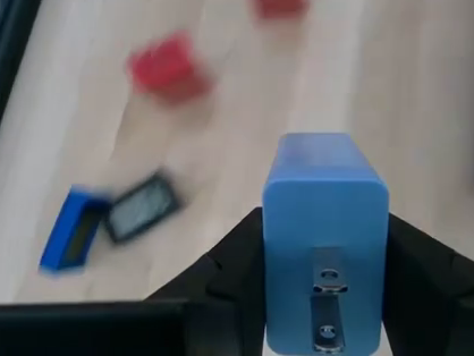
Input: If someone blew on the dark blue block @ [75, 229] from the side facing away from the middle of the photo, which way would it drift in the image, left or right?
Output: Right.
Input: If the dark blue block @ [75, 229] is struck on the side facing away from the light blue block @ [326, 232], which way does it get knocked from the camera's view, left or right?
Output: Right.
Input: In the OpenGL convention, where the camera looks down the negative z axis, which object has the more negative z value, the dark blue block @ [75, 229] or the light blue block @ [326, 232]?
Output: The dark blue block.
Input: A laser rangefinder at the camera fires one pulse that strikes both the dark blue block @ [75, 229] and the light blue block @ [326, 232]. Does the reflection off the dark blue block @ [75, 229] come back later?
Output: Yes.
